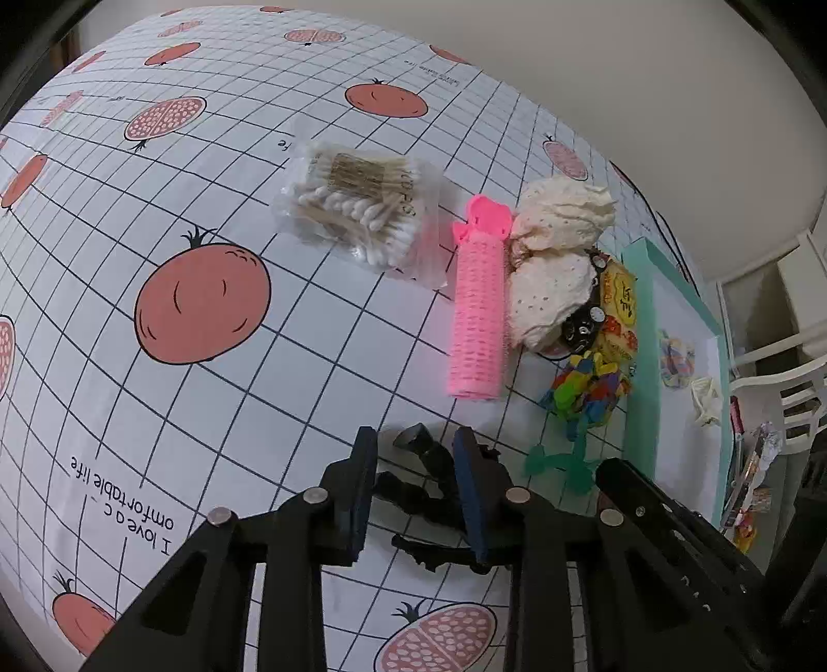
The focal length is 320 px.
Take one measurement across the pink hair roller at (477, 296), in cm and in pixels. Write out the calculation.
Physical size ≈ 2.4 cm
Endpoints: (455, 295), (505, 298)
Size in pixels = √((505 - 455)² + (298 - 295)²) = 50 px
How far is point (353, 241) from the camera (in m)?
0.138
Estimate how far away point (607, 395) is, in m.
0.139
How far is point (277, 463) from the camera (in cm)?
11.6
